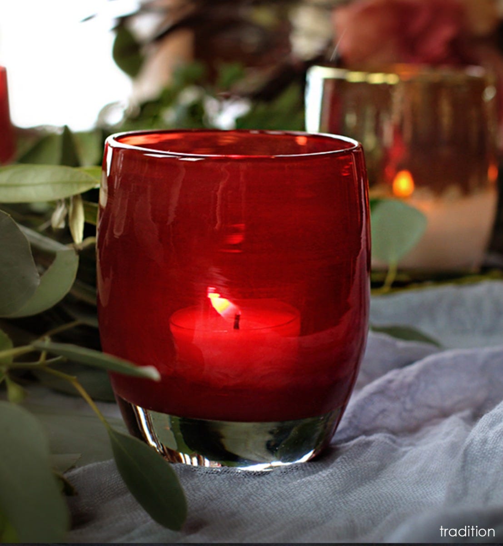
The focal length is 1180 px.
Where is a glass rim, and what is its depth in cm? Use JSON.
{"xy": [236, 156], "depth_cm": 32.6}
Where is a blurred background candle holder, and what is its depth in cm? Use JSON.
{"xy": [420, 148], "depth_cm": 54.8}
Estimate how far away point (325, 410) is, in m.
0.357
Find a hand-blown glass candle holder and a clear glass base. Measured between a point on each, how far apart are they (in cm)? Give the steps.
Hand-blown glass candle holder: pixel (234, 289), depth ≈ 33.2 cm
Clear glass base: pixel (231, 439), depth ≈ 35.0 cm
Difference across the image ≈ 4.5 cm
Depth difference = 35.0 − 33.2 = 1.8 cm
Distance = √(difference across the image² + depth difference²) = √(4.5² + 1.8²) = 4.8 cm
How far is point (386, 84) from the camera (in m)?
0.547
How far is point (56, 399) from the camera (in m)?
0.413
